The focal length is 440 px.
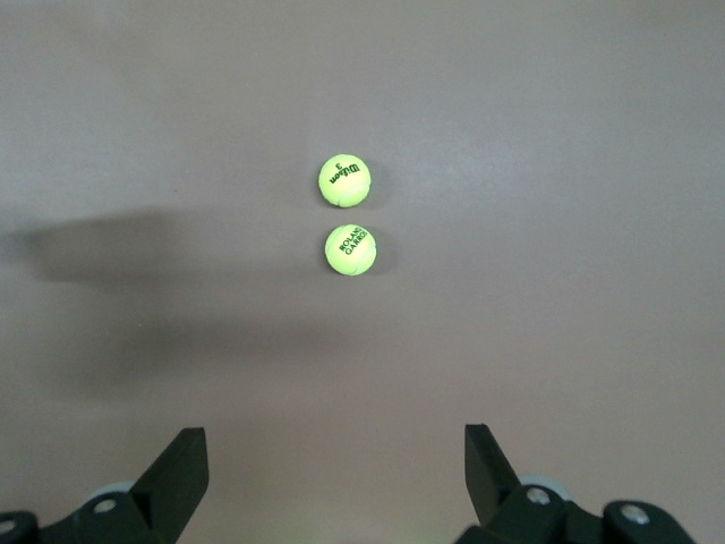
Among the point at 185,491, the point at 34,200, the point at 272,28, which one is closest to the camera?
the point at 185,491

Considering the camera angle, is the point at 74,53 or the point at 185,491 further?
the point at 74,53

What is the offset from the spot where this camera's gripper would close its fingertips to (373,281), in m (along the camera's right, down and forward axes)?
(0.022, -0.048, 0.472)

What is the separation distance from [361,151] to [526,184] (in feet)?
0.766

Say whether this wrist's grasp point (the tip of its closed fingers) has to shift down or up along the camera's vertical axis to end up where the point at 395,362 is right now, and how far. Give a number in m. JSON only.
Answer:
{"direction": "down", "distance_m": 0.072}

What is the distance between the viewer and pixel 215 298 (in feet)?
2.111

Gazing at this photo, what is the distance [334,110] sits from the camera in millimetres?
600

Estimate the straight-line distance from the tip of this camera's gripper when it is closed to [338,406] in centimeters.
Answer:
52.4

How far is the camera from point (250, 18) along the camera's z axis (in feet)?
1.914

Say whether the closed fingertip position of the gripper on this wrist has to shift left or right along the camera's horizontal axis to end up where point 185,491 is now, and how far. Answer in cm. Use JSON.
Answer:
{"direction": "left", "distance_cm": 4.4}

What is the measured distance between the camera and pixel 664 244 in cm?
61.8

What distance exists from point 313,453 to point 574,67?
673 millimetres

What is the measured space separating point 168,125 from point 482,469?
62.9cm

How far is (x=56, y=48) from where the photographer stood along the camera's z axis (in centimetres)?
59.3

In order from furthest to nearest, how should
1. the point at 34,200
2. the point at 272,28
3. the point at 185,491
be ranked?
1. the point at 34,200
2. the point at 272,28
3. the point at 185,491

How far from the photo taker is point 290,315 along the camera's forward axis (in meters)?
0.646

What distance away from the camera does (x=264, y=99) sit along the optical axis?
0.599m

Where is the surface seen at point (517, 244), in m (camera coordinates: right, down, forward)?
(0.216, -0.042, 0.623)

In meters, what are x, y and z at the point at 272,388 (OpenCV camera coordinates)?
(-0.141, 0.174, 0.665)

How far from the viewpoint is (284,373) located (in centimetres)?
66.0

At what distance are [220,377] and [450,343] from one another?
35.0 cm

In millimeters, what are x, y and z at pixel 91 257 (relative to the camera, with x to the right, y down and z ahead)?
(-402, -23, 638)

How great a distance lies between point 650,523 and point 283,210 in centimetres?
57.6

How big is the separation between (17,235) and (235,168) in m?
0.339

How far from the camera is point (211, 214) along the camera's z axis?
2.049 ft

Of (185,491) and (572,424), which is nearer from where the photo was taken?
(185,491)

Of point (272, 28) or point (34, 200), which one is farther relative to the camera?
point (34, 200)
